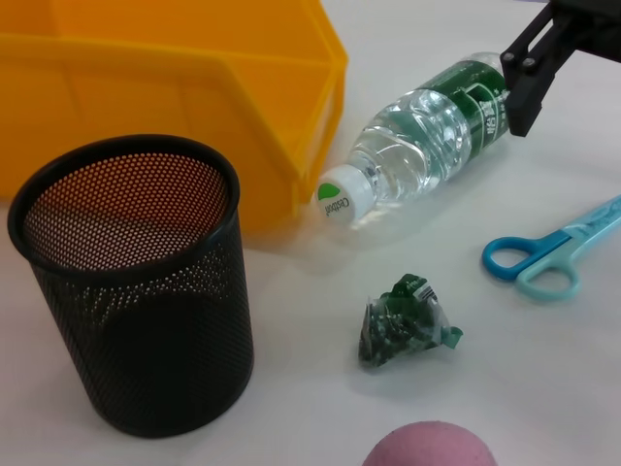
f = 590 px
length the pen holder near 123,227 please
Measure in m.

0.127 meters, roughly.

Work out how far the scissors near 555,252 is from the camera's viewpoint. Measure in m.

Roughly 0.330 meters from the viewpoint.

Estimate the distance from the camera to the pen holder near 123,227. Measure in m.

About 0.263 meters.

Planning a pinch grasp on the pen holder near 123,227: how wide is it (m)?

Roughly 0.075 meters.

